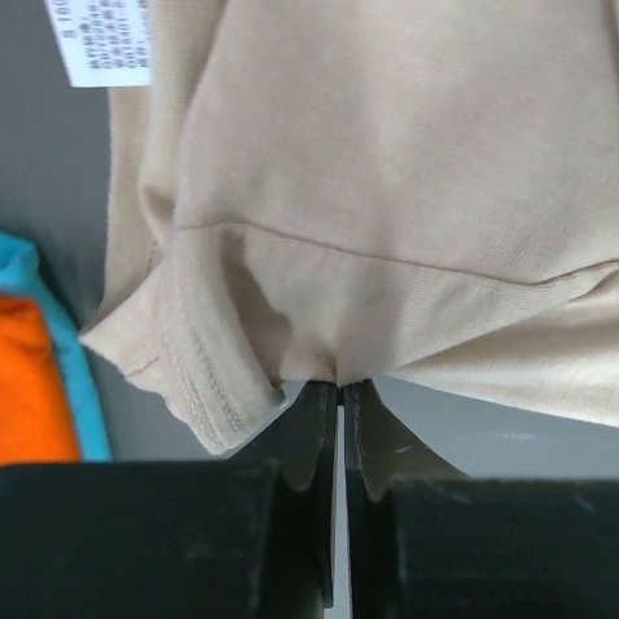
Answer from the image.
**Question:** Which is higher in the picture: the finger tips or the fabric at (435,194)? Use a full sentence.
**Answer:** The fabric at (435,194) is higher in the picture.

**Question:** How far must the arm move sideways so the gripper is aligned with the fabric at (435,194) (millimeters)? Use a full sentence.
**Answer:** Relative to the jaws, the side-to-side position of the fabric at (435,194) is 22 millimeters right.

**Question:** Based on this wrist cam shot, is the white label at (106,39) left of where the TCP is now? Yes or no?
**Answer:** yes

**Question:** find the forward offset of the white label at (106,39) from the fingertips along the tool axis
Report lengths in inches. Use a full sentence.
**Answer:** Moving straight along its axis, the tool tip reaches the level of the white label at (106,39) after 1.3 inches.

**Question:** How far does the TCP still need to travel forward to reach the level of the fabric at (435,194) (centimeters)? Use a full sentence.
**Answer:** In the pointing direction, the distance still to close between the jaws and the fabric at (435,194) is 1.6 centimeters.

